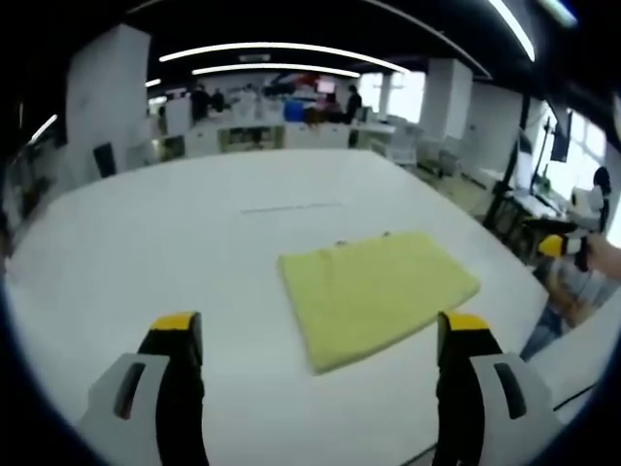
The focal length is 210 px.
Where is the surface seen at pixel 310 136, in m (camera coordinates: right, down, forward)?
(-0.090, -1.070, 2.261)

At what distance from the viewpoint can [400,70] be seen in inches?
169.37

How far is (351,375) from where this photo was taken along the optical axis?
0.690 feet

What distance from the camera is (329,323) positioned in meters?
0.270

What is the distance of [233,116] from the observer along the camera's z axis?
193.5 centimetres

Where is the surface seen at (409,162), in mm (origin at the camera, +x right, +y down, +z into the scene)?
(1114, -792, 2258)

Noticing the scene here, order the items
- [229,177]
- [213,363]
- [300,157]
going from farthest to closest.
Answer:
[300,157] > [229,177] > [213,363]

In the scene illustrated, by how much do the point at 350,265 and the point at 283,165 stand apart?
590 millimetres

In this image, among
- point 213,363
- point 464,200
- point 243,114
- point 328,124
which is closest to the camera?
point 213,363

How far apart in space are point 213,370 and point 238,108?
2.390 m

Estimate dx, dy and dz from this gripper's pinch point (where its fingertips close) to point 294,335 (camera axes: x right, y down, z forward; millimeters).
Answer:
(-31, 97, 130)

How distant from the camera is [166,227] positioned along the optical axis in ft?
1.361

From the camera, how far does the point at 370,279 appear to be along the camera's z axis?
34.6 centimetres

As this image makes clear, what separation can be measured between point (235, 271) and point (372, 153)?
3.470 feet

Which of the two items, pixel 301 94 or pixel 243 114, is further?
pixel 301 94

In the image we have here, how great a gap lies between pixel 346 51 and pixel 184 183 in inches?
213.87

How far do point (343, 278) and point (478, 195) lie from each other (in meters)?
4.324

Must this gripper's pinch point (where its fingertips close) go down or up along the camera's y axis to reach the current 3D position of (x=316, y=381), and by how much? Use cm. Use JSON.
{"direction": "down", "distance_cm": 13.8}

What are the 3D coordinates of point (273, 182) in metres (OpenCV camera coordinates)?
(-0.152, -0.153, 0.669)

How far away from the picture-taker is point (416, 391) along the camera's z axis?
0.182m

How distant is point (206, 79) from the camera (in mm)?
4590

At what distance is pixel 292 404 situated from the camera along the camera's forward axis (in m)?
0.173

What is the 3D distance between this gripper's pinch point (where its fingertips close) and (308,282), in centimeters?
20.8

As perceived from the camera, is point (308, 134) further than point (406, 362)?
Yes

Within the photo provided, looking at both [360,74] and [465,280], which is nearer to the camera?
[465,280]

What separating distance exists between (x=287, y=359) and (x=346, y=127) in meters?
2.563

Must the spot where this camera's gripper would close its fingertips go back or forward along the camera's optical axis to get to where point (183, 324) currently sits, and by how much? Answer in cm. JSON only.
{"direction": "back", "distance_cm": 4.5}
